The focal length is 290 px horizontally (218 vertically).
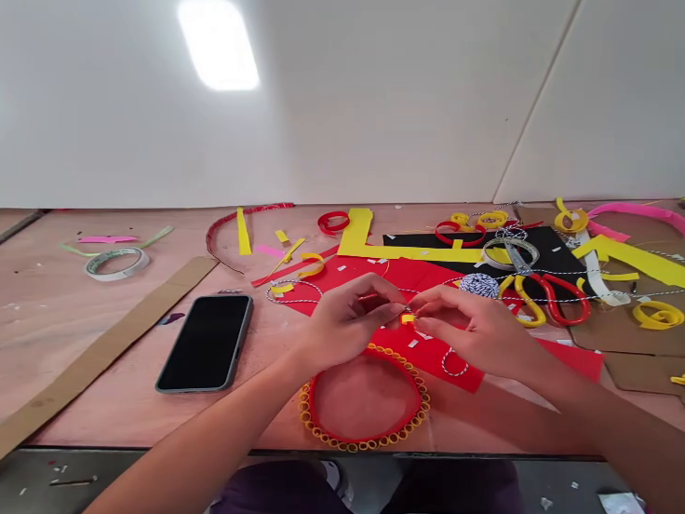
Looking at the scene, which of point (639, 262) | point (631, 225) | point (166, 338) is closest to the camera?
point (166, 338)

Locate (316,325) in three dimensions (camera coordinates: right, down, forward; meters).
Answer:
(-0.023, 0.081, 0.255)

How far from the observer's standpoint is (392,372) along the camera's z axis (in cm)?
32.0

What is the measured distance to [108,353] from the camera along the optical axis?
37.3 centimetres

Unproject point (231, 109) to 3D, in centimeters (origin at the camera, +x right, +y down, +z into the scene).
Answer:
(-17.1, -30.1, 51.5)

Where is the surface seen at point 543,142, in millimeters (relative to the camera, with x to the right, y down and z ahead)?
(351, -261, 530)

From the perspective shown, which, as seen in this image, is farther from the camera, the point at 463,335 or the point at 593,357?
the point at 593,357

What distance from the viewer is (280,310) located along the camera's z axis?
0.416 meters

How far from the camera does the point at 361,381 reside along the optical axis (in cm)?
31.4

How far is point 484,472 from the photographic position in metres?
0.379

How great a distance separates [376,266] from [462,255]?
0.147 m

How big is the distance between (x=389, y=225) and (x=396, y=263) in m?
0.125

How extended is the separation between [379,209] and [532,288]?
0.352m

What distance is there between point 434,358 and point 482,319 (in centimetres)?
12.8

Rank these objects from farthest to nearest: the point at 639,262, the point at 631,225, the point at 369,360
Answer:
1. the point at 631,225
2. the point at 639,262
3. the point at 369,360

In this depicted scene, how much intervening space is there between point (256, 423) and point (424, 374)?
0.185 meters

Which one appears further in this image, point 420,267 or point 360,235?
point 360,235

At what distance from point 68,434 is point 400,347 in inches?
14.86

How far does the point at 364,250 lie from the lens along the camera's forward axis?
51.9 cm

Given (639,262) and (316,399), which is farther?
(639,262)

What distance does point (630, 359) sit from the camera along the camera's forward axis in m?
0.315

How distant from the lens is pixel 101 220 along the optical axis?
0.665 meters

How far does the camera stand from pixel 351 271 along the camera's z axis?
0.475 m
